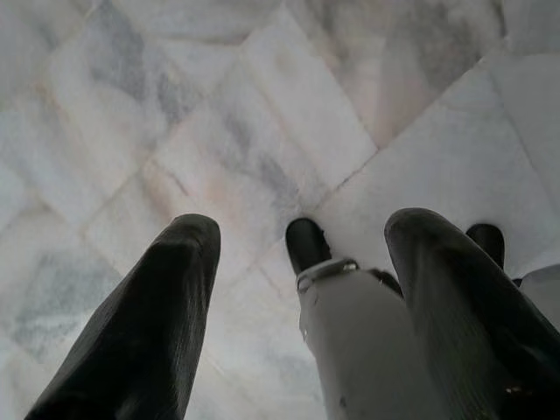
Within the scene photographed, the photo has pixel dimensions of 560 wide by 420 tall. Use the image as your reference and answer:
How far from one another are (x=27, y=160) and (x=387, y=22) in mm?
703

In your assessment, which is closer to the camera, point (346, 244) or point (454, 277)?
point (454, 277)

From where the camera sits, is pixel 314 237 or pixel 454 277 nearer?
pixel 454 277

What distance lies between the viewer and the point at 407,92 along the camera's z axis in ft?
2.044

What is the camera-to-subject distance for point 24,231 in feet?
2.209

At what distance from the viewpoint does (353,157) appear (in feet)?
2.074

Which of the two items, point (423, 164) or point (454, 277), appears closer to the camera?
point (454, 277)

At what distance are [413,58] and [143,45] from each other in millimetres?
480

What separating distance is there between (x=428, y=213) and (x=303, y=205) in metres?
0.544

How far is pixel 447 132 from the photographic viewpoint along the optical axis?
623mm

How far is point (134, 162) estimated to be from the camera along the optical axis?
65.4cm

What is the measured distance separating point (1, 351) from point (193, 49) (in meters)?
0.685

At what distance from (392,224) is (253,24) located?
628 millimetres

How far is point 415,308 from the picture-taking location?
3.40 inches

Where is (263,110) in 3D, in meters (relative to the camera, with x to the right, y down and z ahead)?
(-0.038, -0.178, 0.635)

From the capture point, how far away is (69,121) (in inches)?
25.87

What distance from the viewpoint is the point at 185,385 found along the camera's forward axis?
74 millimetres

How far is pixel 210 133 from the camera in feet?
2.107

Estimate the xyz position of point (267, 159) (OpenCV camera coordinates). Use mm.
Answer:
(-32, -91, 640)

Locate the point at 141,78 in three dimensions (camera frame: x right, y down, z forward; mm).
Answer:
(-261, -240, 644)

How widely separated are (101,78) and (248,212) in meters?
0.366
